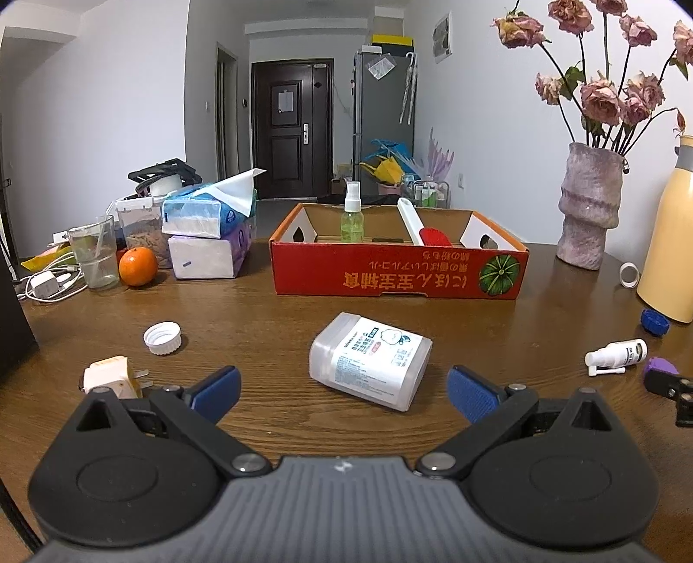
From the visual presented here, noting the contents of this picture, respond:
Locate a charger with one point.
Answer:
(43, 286)

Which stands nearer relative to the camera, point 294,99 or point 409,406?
point 409,406

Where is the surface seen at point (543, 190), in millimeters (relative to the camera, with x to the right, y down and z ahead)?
(737, -367, 1008)

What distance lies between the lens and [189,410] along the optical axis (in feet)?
0.258

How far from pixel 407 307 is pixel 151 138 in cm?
278.2

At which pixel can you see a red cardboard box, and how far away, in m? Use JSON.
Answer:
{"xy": [390, 277], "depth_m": 0.389}

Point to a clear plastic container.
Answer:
(370, 360)

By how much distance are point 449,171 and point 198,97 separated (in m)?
2.281

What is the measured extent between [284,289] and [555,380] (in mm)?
327

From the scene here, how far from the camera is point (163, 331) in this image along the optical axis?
0.299 metres

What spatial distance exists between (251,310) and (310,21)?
4688 millimetres

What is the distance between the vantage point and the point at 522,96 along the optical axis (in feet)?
3.332

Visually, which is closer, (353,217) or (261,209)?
(353,217)

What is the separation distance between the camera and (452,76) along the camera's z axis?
5.610ft

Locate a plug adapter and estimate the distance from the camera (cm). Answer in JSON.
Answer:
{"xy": [115, 376], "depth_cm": 19.9}

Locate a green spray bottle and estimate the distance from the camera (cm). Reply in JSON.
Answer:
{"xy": [352, 215], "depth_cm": 43.3}

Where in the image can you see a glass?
[94, 253]

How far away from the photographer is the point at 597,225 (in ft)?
1.534

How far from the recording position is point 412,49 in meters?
2.422

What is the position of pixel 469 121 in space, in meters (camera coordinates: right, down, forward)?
(0.708, -0.959, 1.586)

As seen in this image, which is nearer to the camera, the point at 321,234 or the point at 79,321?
the point at 79,321

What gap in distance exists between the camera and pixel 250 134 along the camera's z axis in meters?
4.151

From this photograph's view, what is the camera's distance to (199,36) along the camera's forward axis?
204.0cm
